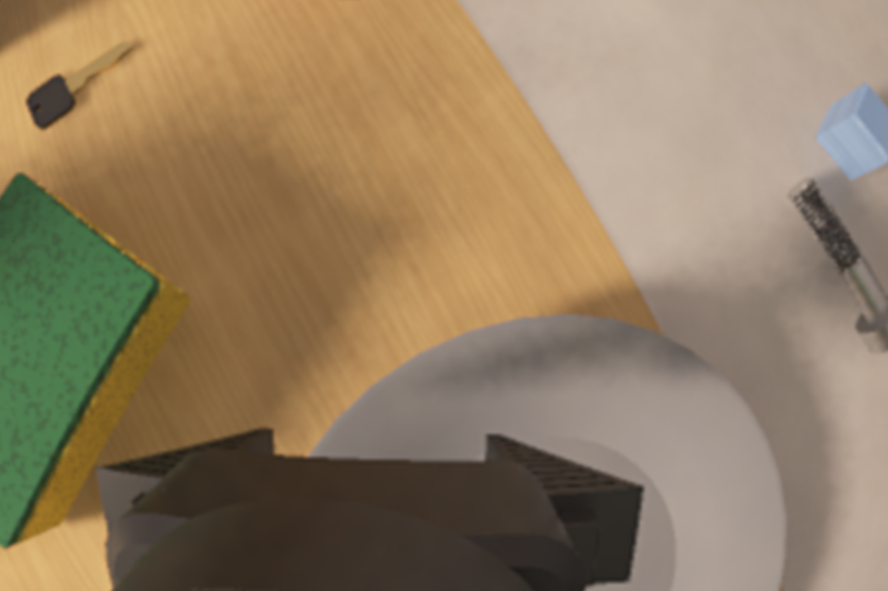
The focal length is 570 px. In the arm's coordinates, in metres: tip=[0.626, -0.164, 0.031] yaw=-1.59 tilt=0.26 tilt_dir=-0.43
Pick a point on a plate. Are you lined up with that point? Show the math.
Plate: pixel (638, 432)
Going straight down, the gripper lands at: (374, 437)
Gap right in the image ~ 0.098 m
Gap up in the image ~ -0.003 m
Image right, in the arm's axes = (cos(yaw), sin(yaw)) = (cos(-1.59), sin(-1.59)) = (-0.019, -1.000)
Image up, in the arm's axes = (-sin(yaw), cos(yaw)) = (1.000, -0.019)
Move = gap right * image right + gap up * image up = 0.098 * (-0.019, -1.000) + (-0.003) * (1.000, -0.019) = (-0.005, -0.098) m
New position = tip + move = (0.626, -0.164) + (-0.005, -0.098) = (0.621, -0.262) m
Distance to move = sqrt((-0.005)**2 + (-0.098)**2) = 0.098 m
Lined up (within 0.02 m)? 0.098 >= 0.02, so no
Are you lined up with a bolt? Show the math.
Bolt: pixel (881, 313)
Going straight down, the gripper lands at: (374, 437)
Gap right in the image ~ 0.234 m
Gap up in the image ~ 0.040 m
Image right, in the arm's axes = (cos(yaw), sin(yaw)) = (cos(-1.59), sin(-1.59)) = (-0.019, -1.000)
Image up, in the arm's axes = (-sin(yaw), cos(yaw)) = (1.000, -0.019)
Move = gap right * image right + gap up * image up = 0.234 * (-0.019, -1.000) + 0.040 * (1.000, -0.019) = (0.036, -0.235) m
New position = tip + move = (0.626, -0.164) + (0.036, -0.235) = (0.662, -0.399) m
Distance to move = sqrt(0.036**2 + (-0.235)**2) = 0.238 m
Lined up (within 0.02 m)? 0.238 >= 0.02, so no
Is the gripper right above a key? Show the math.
Key: pixel (64, 90)
Going straight down, the gripper lands at: (374, 437)
Gap right in the image ~ -0.138 m
Gap up in the image ~ 0.130 m
Image right, in the arm's axes = (cos(yaw), sin(yaw)) = (cos(-1.59), sin(-1.59)) = (-0.019, -1.000)
Image up, in the arm's axes = (-sin(yaw), cos(yaw)) = (1.000, -0.019)
Move = gap right * image right + gap up * image up = -0.138 * (-0.019, -1.000) + 0.130 * (1.000, -0.019) = (0.133, 0.136) m
New position = tip + move = (0.626, -0.164) + (0.133, 0.136) = (0.759, -0.028) m
Distance to move = sqrt(0.133**2 + 0.136**2) = 0.190 m
Lined up (within 0.02 m)? 0.190 >= 0.02, so no
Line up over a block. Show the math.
Block: pixel (858, 133)
Going straight down, the gripper lands at: (374, 437)
Gap right in the image ~ 0.233 m
Gap up in the image ~ 0.129 m
Image right, in the arm's axes = (cos(yaw), sin(yaw)) = (cos(-1.59), sin(-1.59)) = (-0.019, -1.000)
Image up, in the arm's axes = (-sin(yaw), cos(yaw)) = (1.000, -0.019)
Move = gap right * image right + gap up * image up = 0.233 * (-0.019, -1.000) + 0.129 * (1.000, -0.019) = (0.125, -0.235) m
New position = tip + move = (0.626, -0.164) + (0.125, -0.235) = (0.751, -0.399) m
Distance to move = sqrt(0.125**2 + (-0.235)**2) = 0.266 m
Lined up before moving (within 0.02 m)? 0.266 >= 0.02, so no
